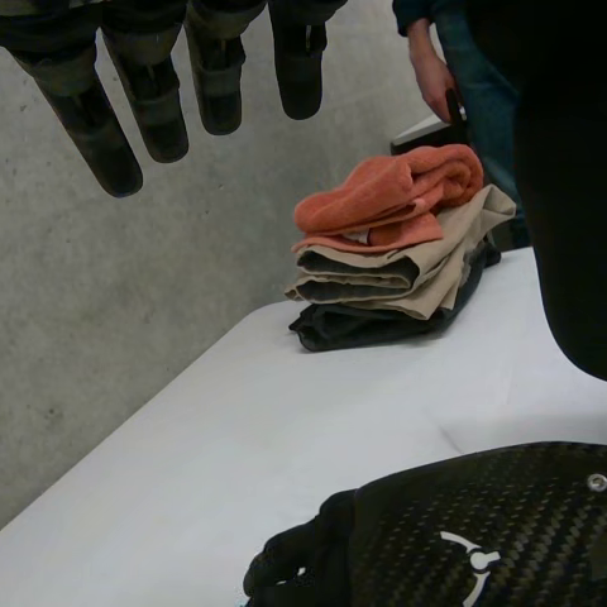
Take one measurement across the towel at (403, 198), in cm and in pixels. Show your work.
True size ≈ 23.7 cm
Edge pixels: (297, 221), (482, 182)
Size in pixels = √((482 − 297)² + (221 − 182)²) = 189 px
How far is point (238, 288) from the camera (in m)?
0.970
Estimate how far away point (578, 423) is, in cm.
36.4
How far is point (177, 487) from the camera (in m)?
0.500
